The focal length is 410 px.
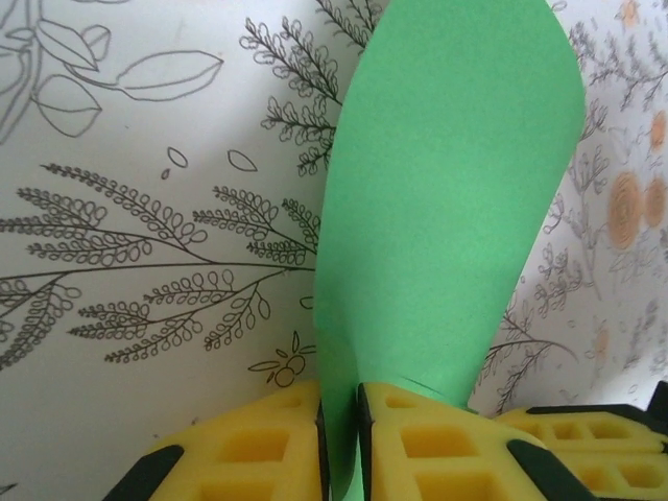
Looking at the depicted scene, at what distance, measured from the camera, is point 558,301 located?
0.563 feet

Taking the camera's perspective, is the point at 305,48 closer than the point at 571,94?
Yes

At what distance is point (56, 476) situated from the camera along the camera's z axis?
0.238ft

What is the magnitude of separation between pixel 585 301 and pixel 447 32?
0.147 meters

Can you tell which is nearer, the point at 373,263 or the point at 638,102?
the point at 373,263

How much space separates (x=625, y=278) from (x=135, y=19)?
239mm

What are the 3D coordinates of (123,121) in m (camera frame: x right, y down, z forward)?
(-0.039, -0.024, 0.073)

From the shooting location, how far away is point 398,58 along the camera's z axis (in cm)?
9.0

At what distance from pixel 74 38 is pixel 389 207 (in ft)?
0.228

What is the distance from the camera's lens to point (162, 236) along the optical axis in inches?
3.11

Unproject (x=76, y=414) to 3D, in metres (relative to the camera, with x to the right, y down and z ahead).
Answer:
(-0.048, 0.030, 0.073)

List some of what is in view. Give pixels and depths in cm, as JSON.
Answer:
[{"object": "folded green paper", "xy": [438, 209], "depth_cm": 10.7}]

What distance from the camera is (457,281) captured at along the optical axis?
11.7cm

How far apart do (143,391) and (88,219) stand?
3.5cm

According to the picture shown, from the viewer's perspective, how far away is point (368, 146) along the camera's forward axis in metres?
0.092

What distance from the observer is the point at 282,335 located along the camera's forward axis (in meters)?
0.096

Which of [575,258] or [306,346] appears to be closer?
[306,346]

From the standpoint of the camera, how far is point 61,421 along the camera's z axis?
0.236 ft
